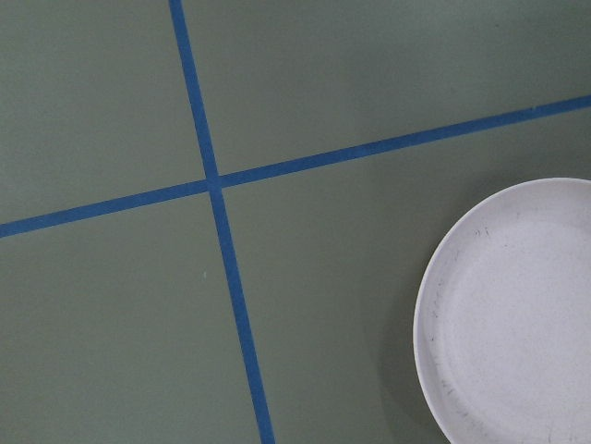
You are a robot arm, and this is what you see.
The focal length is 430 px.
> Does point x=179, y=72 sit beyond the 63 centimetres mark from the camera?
no
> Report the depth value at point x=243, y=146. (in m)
Looks like 0.34 metres.
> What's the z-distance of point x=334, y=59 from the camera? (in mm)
Close to 351 millimetres.
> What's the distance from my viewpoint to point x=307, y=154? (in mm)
Around 342 millimetres.
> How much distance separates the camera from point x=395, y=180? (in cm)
I'd estimate 34 centimetres.
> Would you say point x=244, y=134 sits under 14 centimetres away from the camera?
no
